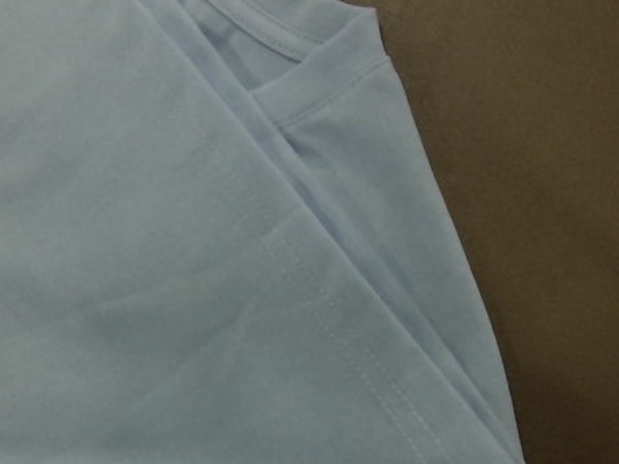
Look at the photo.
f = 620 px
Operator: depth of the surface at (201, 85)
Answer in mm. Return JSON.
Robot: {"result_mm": 234}
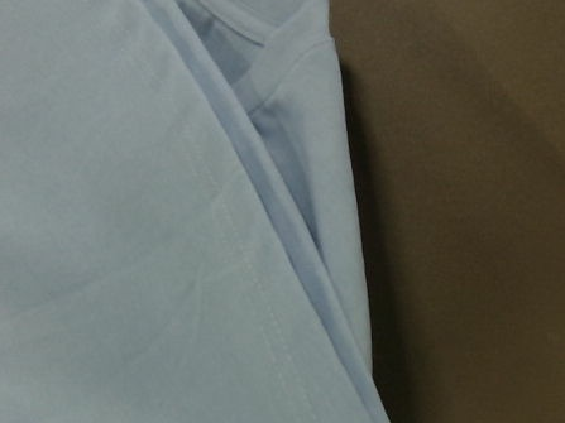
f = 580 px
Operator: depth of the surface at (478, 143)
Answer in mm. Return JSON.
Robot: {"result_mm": 218}
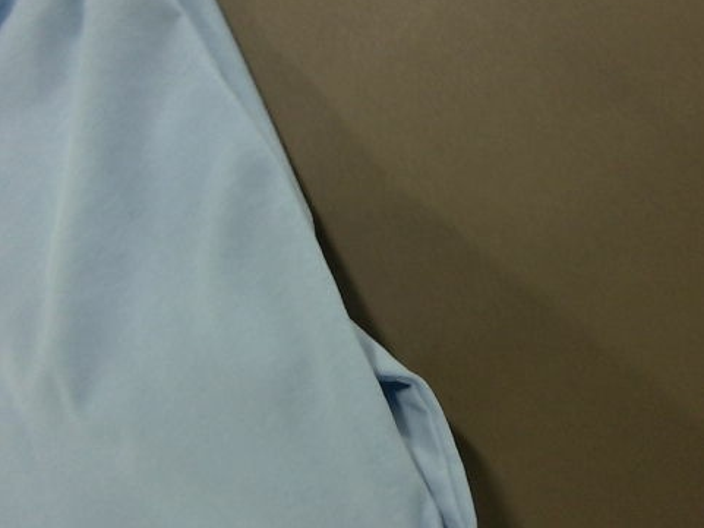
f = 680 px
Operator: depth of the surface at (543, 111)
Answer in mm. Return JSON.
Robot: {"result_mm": 210}
